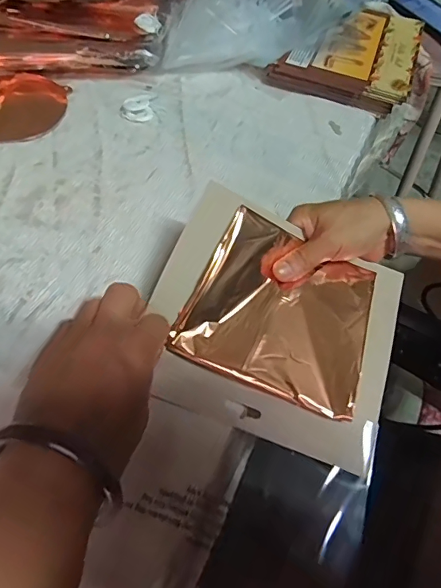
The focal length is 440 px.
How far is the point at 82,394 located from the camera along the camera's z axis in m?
0.24

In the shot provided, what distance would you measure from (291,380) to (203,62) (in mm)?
423

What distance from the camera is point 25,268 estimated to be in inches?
16.34

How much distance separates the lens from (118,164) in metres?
0.48

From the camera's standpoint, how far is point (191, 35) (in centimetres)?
51.8

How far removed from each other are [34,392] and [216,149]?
33.2 cm

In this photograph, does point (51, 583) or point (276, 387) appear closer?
point (51, 583)

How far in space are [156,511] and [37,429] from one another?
0.391 ft

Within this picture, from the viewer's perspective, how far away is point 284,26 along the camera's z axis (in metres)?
0.55

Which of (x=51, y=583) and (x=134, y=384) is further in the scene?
(x=134, y=384)

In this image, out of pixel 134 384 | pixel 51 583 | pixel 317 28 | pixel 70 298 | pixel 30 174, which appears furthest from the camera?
pixel 317 28

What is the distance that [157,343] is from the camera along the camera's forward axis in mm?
284

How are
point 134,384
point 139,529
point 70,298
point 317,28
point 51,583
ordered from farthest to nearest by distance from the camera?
point 317,28 → point 70,298 → point 139,529 → point 134,384 → point 51,583

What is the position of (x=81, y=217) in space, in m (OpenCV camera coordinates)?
(-0.133, -0.078, 0.443)

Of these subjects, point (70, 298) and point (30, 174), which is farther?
point (30, 174)

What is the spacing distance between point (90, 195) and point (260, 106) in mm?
234

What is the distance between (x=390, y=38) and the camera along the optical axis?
0.54 metres

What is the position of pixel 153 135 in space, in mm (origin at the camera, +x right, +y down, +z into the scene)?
(-76, -184, 499)

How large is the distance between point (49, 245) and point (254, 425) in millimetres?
245

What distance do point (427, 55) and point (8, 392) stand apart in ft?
2.32

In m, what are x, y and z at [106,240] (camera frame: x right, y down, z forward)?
(-0.106, -0.054, 0.432)

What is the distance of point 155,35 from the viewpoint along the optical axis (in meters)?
0.54

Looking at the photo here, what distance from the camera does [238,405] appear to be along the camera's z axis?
0.35 metres
